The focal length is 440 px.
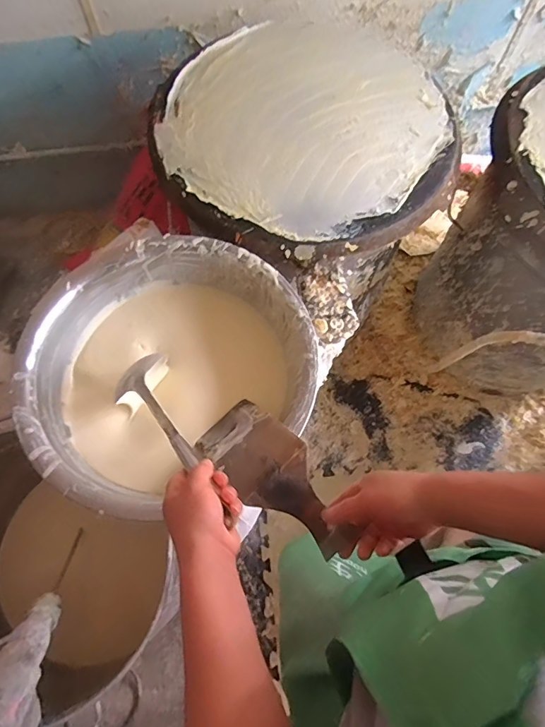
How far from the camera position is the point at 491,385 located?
4.711 feet

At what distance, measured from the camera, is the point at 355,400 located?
149.4 centimetres

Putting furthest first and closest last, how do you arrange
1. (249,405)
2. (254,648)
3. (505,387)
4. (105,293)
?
(505,387), (105,293), (249,405), (254,648)

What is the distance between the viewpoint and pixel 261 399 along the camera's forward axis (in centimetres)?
74.7

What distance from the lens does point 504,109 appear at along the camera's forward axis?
96.0 cm

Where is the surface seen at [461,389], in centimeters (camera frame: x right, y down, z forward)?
(63.0, 8.6, 147.0)

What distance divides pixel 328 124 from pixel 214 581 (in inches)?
33.28

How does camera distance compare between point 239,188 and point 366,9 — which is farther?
point 366,9

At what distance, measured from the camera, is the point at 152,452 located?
711 mm

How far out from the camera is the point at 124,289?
32.25 inches

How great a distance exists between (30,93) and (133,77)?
316 millimetres

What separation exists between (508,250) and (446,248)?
11.53 inches

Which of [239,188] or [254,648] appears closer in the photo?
[254,648]

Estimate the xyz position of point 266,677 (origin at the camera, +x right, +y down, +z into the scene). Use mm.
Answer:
(-5, 262, 368)

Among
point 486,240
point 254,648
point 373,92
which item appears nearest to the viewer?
point 254,648

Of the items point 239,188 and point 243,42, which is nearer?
point 239,188

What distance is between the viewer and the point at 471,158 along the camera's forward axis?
1.80m

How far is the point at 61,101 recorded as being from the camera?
133.5 cm

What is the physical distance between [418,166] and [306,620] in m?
0.82

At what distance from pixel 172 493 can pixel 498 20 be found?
5.188ft

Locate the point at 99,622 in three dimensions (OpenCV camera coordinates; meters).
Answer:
(-0.437, 0.653, 1.112)

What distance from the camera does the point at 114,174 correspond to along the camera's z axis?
1665 millimetres

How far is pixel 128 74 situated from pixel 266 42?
49.5 centimetres
